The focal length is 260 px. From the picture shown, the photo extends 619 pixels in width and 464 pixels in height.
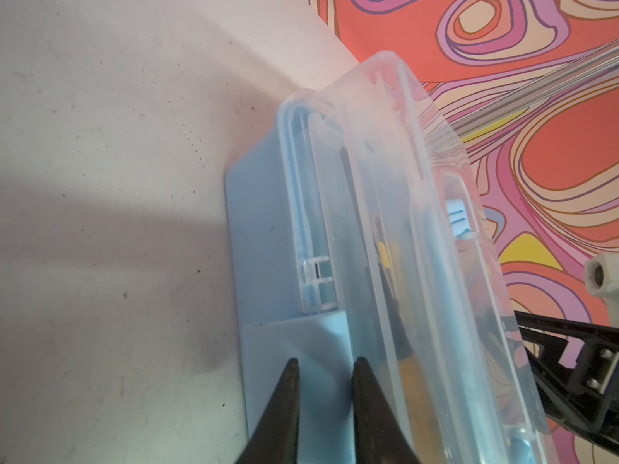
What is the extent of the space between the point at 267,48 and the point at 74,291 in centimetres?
24.6

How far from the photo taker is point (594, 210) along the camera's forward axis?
490 mm

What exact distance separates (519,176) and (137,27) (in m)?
0.74

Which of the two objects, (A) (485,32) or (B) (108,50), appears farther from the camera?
(A) (485,32)

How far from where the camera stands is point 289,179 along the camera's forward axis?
0.12m

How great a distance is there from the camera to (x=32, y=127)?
11.7 centimetres

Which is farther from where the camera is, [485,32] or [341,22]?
[485,32]

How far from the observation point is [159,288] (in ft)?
0.45

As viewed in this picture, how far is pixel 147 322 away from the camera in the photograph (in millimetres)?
130

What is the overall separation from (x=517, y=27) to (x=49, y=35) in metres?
0.66

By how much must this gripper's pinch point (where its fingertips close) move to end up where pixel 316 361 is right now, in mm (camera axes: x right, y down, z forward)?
(-2, -4, 4)

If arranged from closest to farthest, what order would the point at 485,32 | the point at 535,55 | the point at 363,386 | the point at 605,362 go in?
the point at 363,386 → the point at 605,362 → the point at 485,32 → the point at 535,55

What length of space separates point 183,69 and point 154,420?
191mm

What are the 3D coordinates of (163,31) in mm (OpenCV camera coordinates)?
(-96, -123, 175)

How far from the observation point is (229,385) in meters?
0.15

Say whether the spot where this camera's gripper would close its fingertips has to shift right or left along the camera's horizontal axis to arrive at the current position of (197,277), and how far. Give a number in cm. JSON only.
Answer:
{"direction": "left", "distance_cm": 6.8}

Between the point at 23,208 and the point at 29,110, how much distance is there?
1.64 inches

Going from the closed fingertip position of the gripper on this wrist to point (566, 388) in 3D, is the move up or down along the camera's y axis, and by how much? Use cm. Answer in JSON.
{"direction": "down", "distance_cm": 5.2}

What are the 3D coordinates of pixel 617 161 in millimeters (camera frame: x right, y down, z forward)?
(614, -132, 475)

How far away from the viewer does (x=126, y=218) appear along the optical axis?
0.440ft

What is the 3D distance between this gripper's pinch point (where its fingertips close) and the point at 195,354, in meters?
0.08

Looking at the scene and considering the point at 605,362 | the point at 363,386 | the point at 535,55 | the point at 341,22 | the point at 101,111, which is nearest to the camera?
the point at 363,386

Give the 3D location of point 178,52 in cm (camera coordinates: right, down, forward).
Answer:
(-8.8, -11.3, 17.9)

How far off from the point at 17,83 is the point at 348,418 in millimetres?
183

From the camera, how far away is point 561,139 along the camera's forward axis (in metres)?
0.54

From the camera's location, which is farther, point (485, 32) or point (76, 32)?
point (485, 32)

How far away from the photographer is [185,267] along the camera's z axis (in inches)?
5.86
